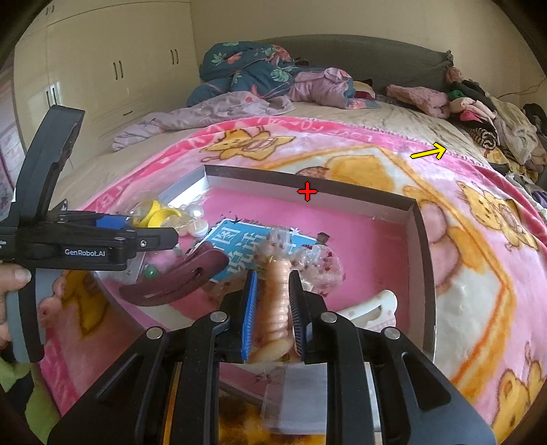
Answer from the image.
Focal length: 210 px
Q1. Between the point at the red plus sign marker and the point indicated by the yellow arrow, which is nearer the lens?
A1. The point at the red plus sign marker.

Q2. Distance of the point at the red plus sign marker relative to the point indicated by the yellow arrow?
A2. 54.8 centimetres.

